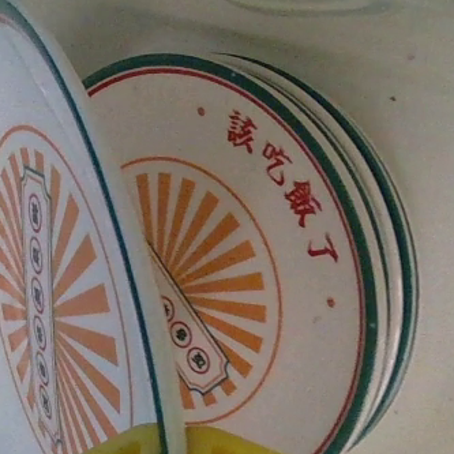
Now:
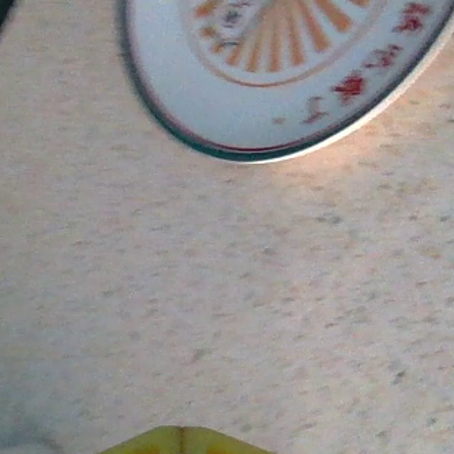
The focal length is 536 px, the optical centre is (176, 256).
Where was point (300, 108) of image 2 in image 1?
out of view
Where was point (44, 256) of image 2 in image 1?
out of view
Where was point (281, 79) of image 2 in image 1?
out of view
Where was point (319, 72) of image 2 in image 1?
out of view
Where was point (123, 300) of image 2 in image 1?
out of view
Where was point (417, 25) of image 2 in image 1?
out of view
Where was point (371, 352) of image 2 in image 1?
out of view
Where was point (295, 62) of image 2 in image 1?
out of view
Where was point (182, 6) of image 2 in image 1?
out of view
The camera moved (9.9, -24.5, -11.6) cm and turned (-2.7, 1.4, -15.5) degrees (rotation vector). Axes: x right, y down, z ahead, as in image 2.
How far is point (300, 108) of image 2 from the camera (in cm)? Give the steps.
Same point in image 1: out of view, so can't triangulate
Depth ~ 23.3 cm
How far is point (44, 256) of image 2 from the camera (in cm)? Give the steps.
Same point in image 1: out of view, so can't triangulate
Depth ~ 36.4 cm
